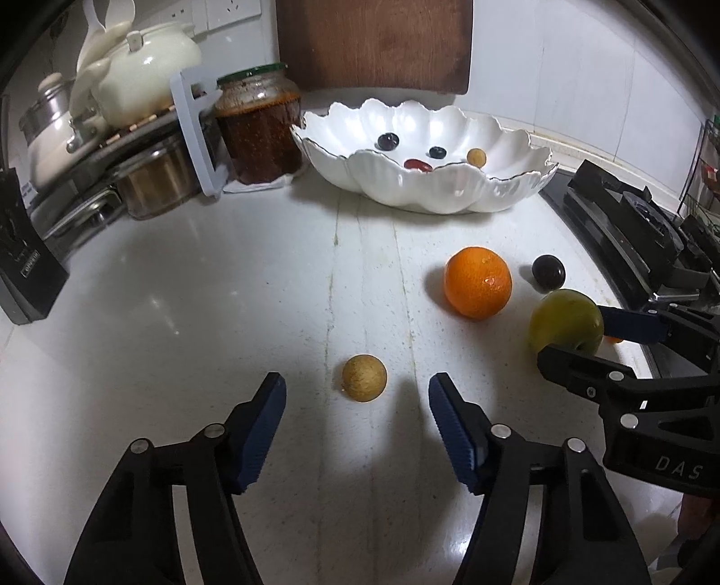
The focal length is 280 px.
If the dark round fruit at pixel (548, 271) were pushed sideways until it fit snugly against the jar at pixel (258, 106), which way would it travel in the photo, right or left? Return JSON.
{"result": "left"}
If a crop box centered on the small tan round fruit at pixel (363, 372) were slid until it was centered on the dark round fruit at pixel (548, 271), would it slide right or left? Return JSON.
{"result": "right"}
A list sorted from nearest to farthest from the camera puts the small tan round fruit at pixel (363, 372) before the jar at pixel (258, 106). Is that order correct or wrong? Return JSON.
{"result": "correct"}
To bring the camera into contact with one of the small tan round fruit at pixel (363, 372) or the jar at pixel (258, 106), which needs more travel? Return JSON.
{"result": "the jar"}
